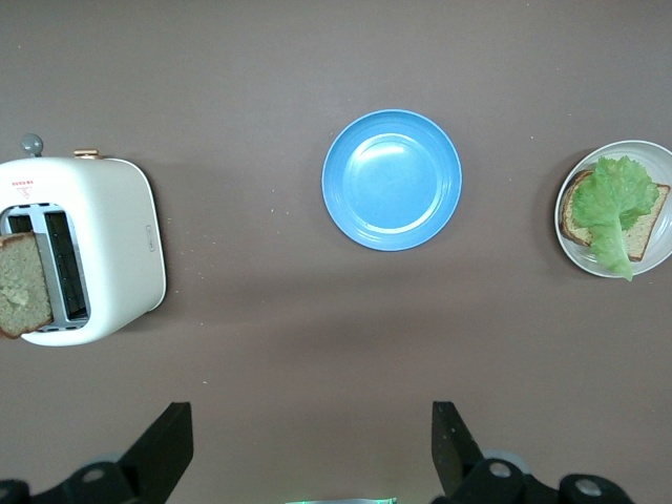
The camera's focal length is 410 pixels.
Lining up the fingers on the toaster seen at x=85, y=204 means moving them 27.7 cm to the left and 9.5 cm up.
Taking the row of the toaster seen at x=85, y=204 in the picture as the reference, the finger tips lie below it.
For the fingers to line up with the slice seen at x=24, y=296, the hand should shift 33.6 cm to the left.
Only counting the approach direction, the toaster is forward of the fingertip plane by 30.0 cm.
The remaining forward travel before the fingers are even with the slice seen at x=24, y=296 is 27.9 cm.
